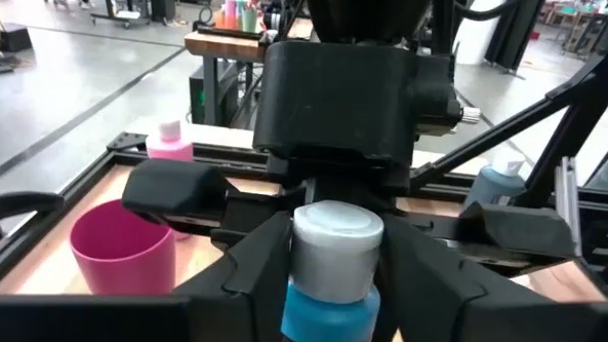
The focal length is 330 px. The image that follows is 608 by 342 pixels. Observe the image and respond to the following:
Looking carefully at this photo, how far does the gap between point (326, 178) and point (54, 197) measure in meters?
0.44

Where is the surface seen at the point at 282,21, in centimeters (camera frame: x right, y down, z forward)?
(-8.2, -57.2, 127.5)

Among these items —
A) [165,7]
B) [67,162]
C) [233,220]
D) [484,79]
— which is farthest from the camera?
[165,7]

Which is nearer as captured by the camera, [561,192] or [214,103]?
[561,192]

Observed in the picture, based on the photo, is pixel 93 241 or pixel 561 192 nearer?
pixel 93 241

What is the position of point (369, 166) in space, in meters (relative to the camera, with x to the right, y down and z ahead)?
(0.024, -0.001, 0.120)

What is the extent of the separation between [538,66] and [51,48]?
6604 millimetres

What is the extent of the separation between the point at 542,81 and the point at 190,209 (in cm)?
594.0

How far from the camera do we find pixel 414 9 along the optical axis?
137mm

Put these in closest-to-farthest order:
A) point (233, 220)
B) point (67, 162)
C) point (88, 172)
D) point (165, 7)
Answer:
point (233, 220) → point (88, 172) → point (67, 162) → point (165, 7)

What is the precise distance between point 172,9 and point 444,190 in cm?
573.5

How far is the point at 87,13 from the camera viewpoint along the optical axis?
4961 millimetres

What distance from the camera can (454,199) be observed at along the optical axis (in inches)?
22.81

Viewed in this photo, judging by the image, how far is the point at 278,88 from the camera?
0.346 ft

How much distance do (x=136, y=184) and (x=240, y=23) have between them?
1664mm

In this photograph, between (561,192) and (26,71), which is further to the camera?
(26,71)

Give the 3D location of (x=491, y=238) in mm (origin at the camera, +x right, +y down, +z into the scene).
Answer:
(71, 26, 125)

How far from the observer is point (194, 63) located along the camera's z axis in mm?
3873

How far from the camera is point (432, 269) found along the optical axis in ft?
0.22

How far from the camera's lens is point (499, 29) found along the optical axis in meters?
4.83

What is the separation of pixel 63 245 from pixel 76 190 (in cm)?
9.3

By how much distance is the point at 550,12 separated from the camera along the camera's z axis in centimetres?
525.3

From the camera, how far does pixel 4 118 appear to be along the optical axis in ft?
7.58
